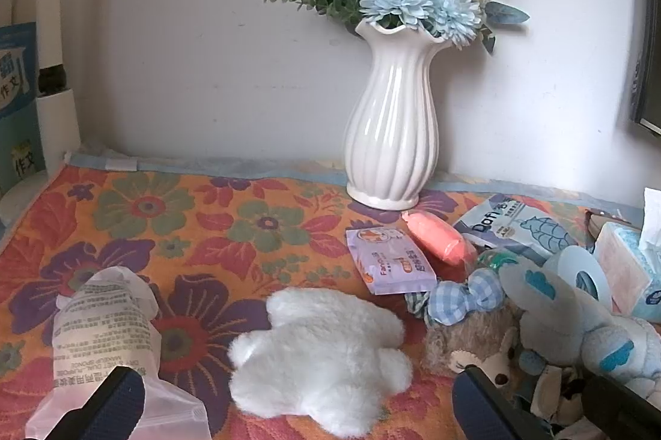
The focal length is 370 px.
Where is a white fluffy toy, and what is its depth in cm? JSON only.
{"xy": [328, 362], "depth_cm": 14.3}
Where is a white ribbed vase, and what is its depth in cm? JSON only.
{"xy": [391, 140], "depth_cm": 29.1}
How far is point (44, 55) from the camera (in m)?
0.278
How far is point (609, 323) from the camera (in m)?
0.119
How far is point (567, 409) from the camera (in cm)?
11.6
